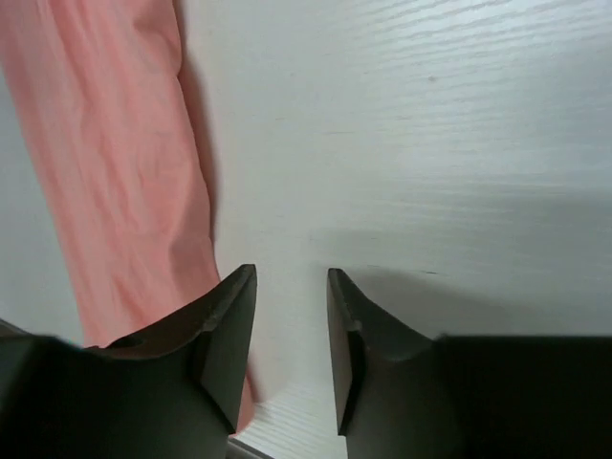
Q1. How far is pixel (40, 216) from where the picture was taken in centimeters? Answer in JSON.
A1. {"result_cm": 37.3}

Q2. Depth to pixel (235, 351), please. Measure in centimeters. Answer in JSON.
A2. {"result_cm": 10.1}

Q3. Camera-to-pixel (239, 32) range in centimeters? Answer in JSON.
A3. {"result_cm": 18.7}

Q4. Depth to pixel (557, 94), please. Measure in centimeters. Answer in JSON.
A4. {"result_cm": 12.5}

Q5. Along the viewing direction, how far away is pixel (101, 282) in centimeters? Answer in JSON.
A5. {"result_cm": 33.6}

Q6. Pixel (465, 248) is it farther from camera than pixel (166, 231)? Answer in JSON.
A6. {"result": false}

